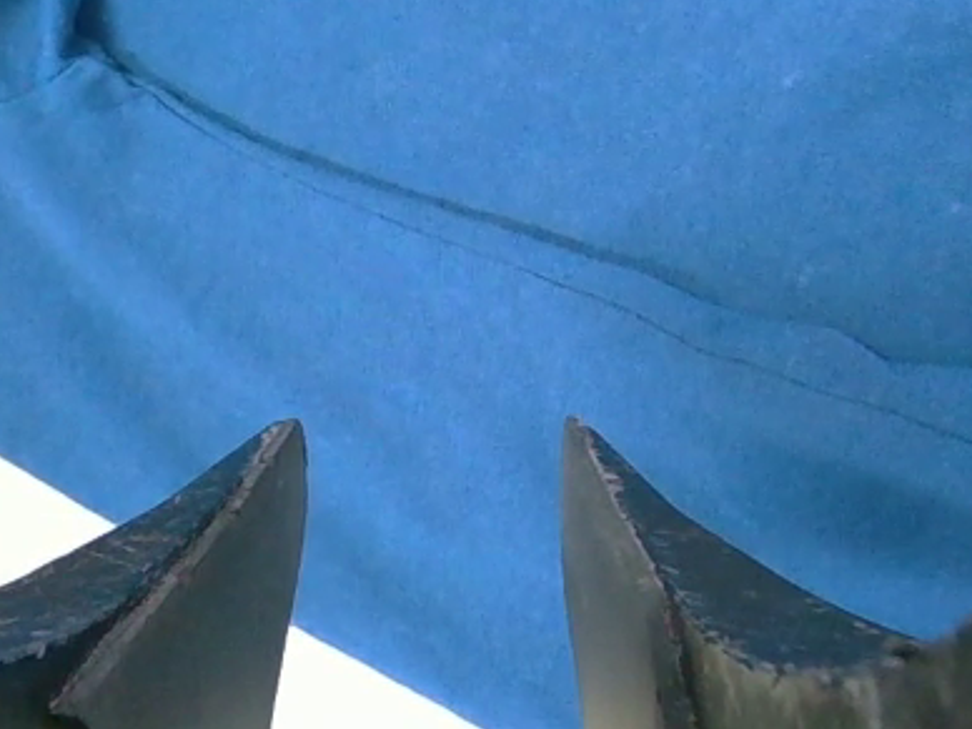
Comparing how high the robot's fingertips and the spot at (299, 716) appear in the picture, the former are higher.
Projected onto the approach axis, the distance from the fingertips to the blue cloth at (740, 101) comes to 9.2 centimeters.
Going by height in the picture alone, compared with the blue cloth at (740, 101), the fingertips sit lower.
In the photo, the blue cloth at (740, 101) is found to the right of the gripper.
